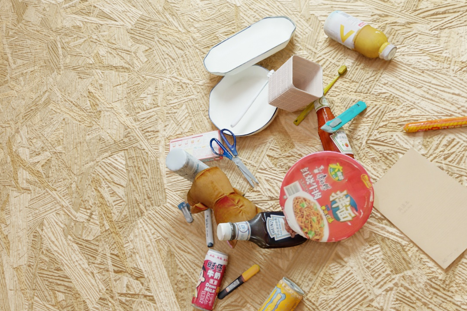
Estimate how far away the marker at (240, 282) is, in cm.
91.4
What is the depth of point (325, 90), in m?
0.976
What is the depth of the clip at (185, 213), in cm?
102.7
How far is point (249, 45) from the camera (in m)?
1.058
